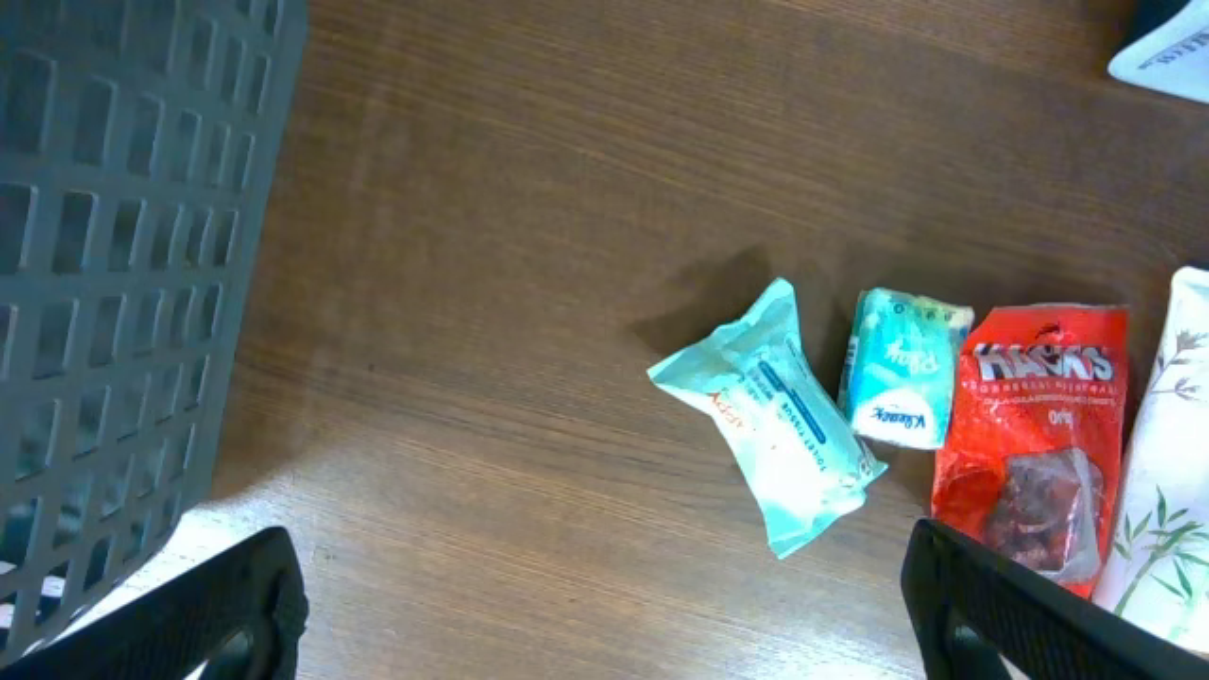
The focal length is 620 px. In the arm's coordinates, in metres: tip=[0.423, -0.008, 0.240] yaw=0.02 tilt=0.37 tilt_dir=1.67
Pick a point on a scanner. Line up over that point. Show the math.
Scanner: at (1168, 46)
Going straight down, the gripper lands at: (619, 363)
Offset right in the image ≈ 0.254 m
Offset up in the image ≈ 0.157 m
Image right, in the arm's axes = (cos(yaw), sin(yaw)) = (cos(0.02), sin(0.02)) = (1.000, 0.020)
Image up, in the arm's axes = (-sin(yaw), cos(yaw)) = (-0.020, 1.000)
Move = offset right × image right + offset up × image up = 0.254 × (1.000, 0.020) + 0.157 × (-0.020, 1.000) = (0.251, 0.162) m
Target = tip + move = (0.423, -0.008) + (0.251, 0.162) = (0.674, 0.154) m
Distance to move = √(0.251² + 0.162²) = 0.299 m
Lined up already (within 0.02 m)? 0.299 ≥ 0.02, so no
